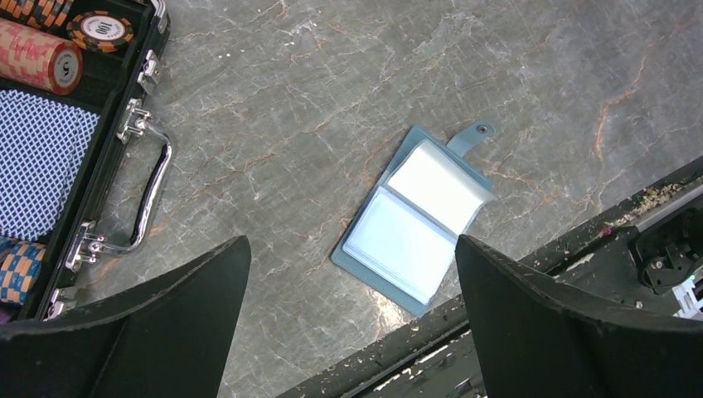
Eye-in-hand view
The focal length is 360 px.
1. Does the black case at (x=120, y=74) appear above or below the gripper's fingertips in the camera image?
In the camera image, the black case at (x=120, y=74) is above the gripper's fingertips.
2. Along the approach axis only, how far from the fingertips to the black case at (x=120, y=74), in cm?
The forward offset of the black case at (x=120, y=74) from the gripper's fingertips along the tool axis is 16 centimeters.
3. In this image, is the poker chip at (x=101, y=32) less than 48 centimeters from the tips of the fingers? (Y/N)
Y
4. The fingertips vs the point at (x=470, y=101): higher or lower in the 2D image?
In the 2D image, the fingertips appear lower than the point at (x=470, y=101).
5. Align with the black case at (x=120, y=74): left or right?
Relative to the gripper, the black case at (x=120, y=74) is on the left.
